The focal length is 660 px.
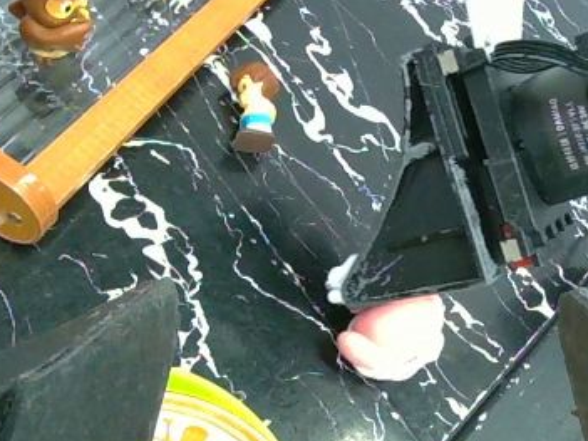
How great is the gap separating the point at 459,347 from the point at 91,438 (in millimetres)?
279

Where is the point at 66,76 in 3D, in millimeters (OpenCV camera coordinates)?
(-111, -71, 336)

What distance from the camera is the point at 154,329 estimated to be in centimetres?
13.7

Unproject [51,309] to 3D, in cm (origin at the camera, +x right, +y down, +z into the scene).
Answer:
(-9.8, 3.6, 28.0)

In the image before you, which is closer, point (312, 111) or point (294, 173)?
point (294, 173)

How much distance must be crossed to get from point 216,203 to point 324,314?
0.254 feet

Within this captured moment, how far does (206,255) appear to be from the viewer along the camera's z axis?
1.052ft

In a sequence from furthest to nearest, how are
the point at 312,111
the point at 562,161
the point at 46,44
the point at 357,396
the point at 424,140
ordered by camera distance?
the point at 312,111 → the point at 357,396 → the point at 46,44 → the point at 424,140 → the point at 562,161

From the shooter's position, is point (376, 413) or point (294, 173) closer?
point (376, 413)

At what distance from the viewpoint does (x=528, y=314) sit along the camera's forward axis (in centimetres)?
38.9

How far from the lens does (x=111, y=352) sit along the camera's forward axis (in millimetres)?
115

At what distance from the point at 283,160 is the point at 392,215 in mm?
99

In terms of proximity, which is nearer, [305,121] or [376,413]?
[376,413]

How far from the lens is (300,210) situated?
14.03 inches

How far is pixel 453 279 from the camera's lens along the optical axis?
0.898ft

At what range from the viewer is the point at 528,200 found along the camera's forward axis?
0.24 m

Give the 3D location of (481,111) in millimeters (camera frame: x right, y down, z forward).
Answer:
(73, -43, 249)

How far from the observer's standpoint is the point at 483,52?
0.25 metres

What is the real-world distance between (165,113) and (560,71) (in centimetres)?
20.0

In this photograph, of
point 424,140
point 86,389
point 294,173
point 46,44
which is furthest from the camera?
point 294,173

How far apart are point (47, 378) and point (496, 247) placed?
20.5cm

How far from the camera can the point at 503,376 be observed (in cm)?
35.9

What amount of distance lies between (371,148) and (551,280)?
148mm
